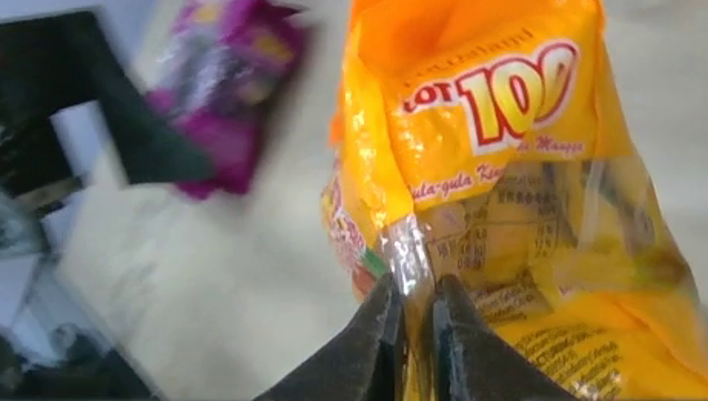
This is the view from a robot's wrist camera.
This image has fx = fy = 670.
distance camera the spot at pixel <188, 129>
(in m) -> 0.507 m
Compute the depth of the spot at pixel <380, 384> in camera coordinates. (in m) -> 0.086 m
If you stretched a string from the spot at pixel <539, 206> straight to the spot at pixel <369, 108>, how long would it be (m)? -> 0.044 m
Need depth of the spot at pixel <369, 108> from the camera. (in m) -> 0.147 m
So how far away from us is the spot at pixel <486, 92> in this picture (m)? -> 0.145 m
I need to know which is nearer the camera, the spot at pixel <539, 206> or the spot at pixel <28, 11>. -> the spot at pixel <539, 206>
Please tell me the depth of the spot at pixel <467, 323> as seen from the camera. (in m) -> 0.107 m
